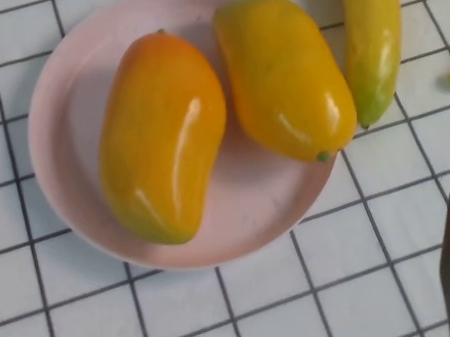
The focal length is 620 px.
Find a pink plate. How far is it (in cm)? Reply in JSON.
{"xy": [260, 194], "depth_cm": 36.3}
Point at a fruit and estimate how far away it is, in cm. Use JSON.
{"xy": [165, 112], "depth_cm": 31.9}
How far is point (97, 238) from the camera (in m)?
0.338
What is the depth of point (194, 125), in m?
0.323
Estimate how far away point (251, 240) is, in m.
0.350
